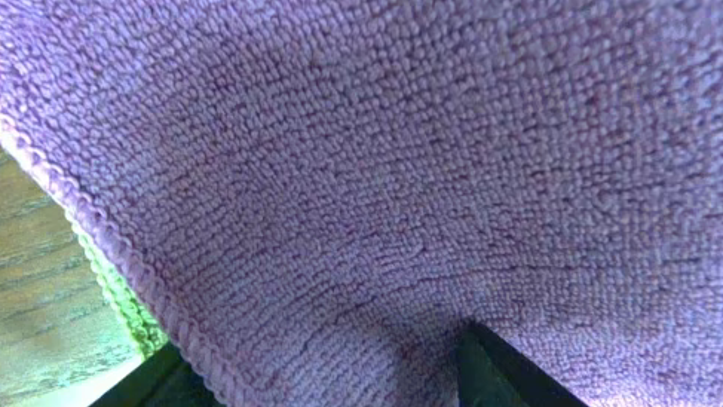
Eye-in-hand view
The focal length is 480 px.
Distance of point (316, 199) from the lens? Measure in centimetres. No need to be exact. I'd estimate 7cm.
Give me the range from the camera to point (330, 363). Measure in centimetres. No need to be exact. Roughly 8cm.
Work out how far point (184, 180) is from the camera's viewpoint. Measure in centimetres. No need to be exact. About 7cm.
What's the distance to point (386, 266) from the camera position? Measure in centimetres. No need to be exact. Close to 8cm.
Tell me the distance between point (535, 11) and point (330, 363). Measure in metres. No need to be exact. 0.06m
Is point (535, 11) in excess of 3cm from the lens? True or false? True
